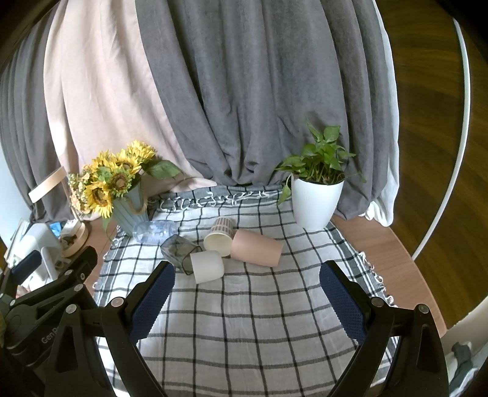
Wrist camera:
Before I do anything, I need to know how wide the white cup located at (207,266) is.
6.4 cm.

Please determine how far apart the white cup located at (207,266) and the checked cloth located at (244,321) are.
13.2 cm.

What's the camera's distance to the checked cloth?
31.3 cm.

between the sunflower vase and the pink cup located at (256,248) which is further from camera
The sunflower vase.

